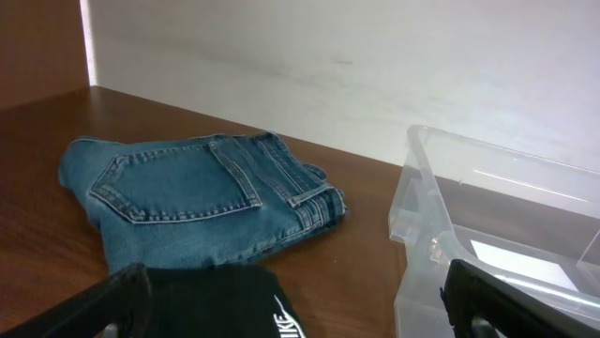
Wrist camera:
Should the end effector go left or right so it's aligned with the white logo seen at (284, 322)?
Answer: left
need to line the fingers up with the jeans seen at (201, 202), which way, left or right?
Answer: left
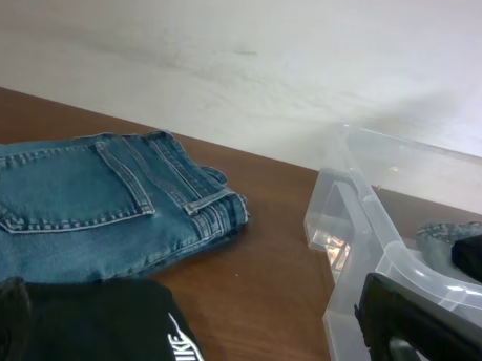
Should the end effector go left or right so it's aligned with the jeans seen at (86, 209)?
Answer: left
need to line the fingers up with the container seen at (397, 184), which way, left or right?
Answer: right
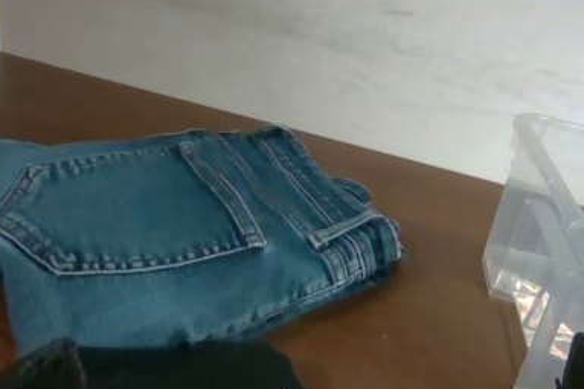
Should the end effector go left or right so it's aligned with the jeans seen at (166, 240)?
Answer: left
